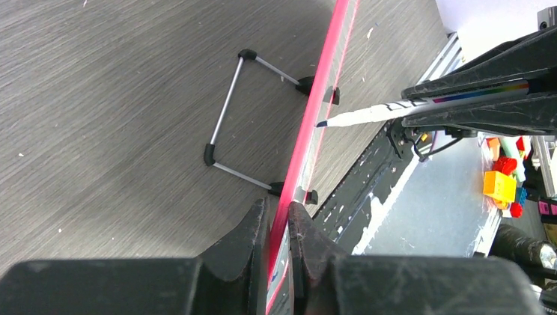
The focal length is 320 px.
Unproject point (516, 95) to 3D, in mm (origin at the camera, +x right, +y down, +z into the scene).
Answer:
(126, -33, 169)

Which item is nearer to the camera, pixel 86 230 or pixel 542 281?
pixel 86 230

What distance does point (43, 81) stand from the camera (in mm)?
287

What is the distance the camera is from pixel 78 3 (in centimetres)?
30.5

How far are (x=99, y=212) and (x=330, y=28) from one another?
27.3 centimetres

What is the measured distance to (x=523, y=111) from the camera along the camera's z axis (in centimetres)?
15.8

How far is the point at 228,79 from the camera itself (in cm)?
40.3

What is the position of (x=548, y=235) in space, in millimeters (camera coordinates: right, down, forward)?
(3556, 1025, 4142)

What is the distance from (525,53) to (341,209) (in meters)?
0.397

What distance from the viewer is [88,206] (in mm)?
305

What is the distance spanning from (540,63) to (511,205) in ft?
3.273

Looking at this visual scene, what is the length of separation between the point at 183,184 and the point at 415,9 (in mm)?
617

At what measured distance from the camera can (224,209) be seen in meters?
0.396

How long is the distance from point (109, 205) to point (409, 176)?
555mm

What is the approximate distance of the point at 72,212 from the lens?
29.7cm

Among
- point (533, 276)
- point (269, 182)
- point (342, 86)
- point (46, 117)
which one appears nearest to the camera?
point (46, 117)

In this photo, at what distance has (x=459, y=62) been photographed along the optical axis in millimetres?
822

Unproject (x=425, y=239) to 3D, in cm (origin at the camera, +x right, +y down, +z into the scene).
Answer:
(32.2, 18.1, 69.7)

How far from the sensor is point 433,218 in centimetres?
71.7

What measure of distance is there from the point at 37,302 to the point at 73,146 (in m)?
0.316

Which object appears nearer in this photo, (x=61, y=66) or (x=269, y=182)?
(x=61, y=66)

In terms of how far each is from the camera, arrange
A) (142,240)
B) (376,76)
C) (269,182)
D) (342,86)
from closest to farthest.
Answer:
1. (142,240)
2. (269,182)
3. (342,86)
4. (376,76)

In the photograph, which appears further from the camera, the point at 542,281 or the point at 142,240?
the point at 542,281
